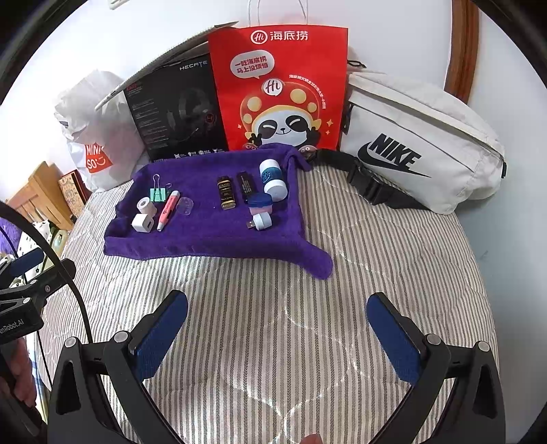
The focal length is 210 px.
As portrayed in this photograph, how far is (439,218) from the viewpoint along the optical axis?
31.1cm

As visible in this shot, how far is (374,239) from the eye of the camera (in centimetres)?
29.4

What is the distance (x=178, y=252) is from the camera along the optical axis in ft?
0.923

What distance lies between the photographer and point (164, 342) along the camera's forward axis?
0.077 meters

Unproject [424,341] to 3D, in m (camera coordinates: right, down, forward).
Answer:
(0.059, 0.044, 0.061)

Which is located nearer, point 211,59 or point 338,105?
point 211,59

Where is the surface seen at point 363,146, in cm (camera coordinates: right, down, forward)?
(15.9, -16.1, 34.7)

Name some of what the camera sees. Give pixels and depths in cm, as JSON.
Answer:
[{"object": "purple towel", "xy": [212, 239], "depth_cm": 26.3}]

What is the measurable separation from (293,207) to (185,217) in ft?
0.602

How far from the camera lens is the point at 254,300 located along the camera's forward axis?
0.252m

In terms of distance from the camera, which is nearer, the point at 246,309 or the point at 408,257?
the point at 246,309

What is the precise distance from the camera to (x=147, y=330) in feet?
0.222

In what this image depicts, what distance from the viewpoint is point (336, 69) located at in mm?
267

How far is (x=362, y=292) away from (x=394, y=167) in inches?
9.01

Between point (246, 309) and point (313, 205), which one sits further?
point (313, 205)

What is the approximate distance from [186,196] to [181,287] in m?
0.179

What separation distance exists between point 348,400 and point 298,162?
38.0 centimetres

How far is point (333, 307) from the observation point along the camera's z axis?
0.782 feet
